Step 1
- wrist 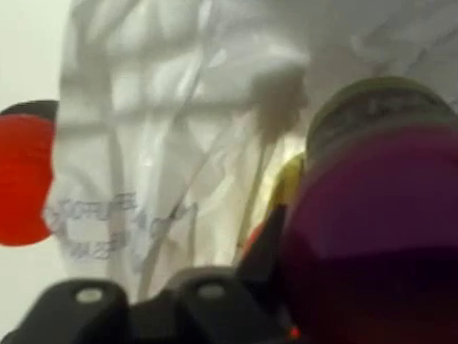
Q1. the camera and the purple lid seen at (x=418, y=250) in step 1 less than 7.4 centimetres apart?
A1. no

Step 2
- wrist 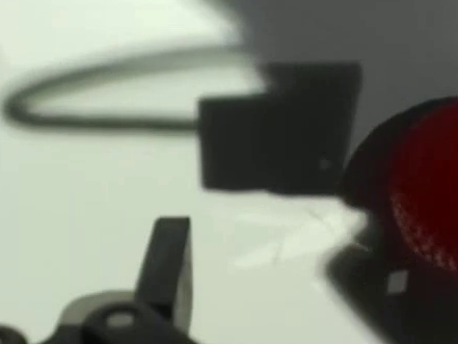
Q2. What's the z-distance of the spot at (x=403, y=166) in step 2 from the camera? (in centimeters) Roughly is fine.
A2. 19

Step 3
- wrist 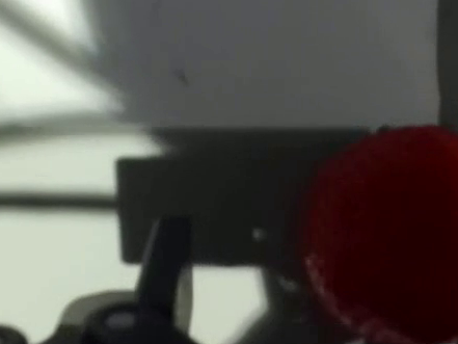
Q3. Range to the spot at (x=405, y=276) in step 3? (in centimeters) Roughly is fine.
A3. 15

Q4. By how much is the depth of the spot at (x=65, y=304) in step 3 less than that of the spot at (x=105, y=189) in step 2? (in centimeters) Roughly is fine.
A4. 3

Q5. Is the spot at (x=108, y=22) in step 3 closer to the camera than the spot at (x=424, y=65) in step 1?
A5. yes

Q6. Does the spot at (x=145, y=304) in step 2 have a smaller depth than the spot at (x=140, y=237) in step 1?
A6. yes

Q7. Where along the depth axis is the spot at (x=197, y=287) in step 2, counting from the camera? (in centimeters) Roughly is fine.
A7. 24

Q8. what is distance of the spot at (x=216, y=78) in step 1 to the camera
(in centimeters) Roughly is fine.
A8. 23

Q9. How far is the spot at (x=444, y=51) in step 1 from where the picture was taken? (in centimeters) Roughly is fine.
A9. 23

